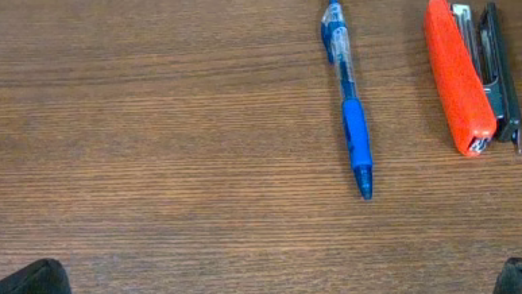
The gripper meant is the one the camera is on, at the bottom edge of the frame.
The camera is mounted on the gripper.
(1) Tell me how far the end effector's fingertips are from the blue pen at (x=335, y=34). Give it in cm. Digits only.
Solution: 20.0
